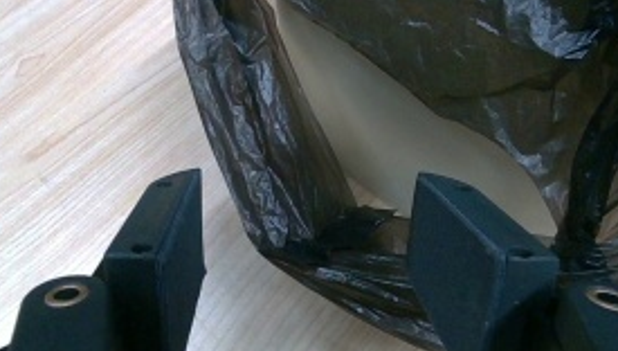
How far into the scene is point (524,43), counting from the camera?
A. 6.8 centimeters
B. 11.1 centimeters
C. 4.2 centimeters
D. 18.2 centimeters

B.

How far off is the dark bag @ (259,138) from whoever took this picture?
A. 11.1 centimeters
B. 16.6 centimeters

B.

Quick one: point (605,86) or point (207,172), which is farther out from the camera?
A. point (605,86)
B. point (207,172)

B.

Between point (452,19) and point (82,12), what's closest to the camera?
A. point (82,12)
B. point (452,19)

B.

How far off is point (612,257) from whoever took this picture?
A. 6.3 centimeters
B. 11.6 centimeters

B.

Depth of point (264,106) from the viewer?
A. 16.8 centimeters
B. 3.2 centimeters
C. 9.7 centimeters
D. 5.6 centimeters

A.

